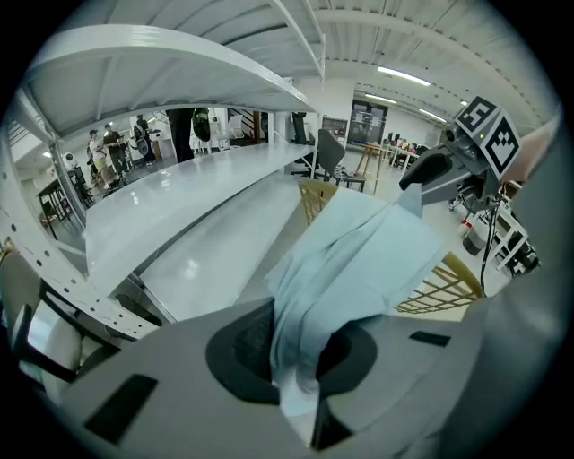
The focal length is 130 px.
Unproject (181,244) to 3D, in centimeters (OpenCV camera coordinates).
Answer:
(-66.8, 10.7, 73.1)

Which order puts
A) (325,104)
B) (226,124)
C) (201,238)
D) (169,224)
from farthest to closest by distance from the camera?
(325,104), (226,124), (201,238), (169,224)

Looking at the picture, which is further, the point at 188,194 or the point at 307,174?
the point at 307,174

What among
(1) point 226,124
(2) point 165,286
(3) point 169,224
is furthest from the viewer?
(1) point 226,124

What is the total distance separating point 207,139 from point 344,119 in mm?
4820

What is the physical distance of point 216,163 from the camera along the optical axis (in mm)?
566

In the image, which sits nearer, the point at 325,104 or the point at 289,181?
the point at 289,181

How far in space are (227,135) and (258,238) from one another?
286.4 centimetres

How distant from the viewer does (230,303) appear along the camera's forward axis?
52.0 centimetres

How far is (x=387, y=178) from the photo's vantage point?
263.7 cm

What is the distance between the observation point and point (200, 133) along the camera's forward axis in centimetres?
121.0

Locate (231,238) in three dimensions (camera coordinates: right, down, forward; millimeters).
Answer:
(-345, 66, 813)

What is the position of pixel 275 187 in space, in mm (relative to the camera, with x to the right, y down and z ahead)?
(-120, -434, 1436)

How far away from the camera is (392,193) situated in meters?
2.02

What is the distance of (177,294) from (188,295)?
63 millimetres

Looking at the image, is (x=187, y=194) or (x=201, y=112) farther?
(x=201, y=112)

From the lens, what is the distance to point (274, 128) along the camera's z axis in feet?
5.02

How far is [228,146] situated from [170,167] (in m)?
2.70

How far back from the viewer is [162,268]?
0.58 meters

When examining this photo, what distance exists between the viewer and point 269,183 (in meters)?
1.52

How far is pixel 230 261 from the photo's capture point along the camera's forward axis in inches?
27.04

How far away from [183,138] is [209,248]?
117.7cm

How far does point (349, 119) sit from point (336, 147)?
462.6 centimetres
